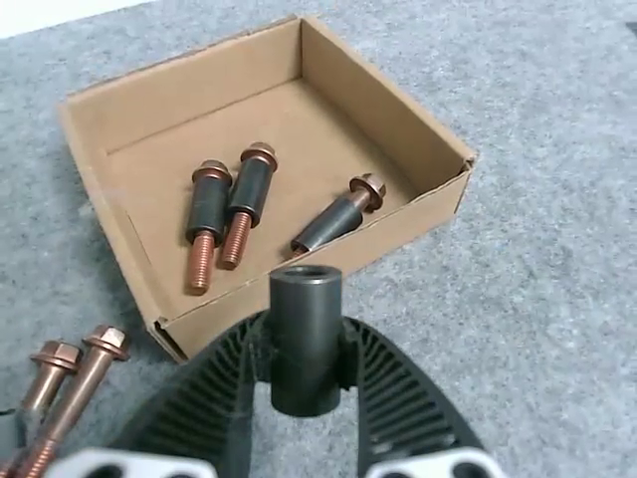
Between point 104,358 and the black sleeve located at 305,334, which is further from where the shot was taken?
point 104,358

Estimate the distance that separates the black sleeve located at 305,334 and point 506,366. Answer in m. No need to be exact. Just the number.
0.12

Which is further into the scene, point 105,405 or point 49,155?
point 49,155

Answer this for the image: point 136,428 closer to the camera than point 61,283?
yes

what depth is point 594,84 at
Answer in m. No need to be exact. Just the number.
0.29

